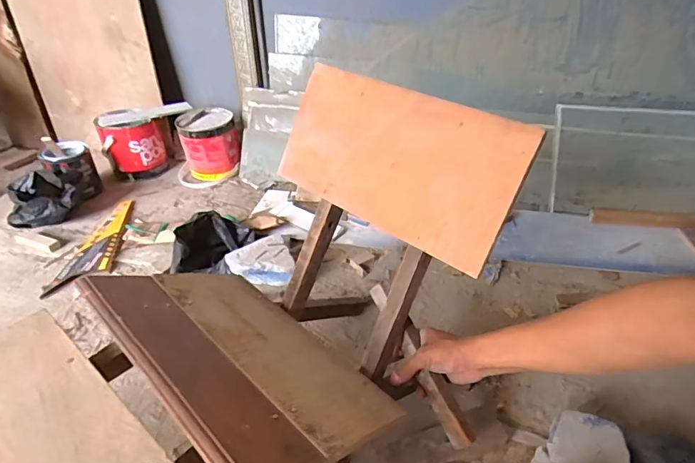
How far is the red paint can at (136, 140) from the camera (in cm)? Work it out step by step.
Edges: (122, 109), (142, 179)
True size ≈ 20.9 cm
Size in pixels = sqrt((142 - 122)^2 + (179 - 109)^2) = 73 px
Focal length ≈ 440 px
Depth = focal length * true size / size in pixels = 440 * 20.9 / 73 = 126.0 cm
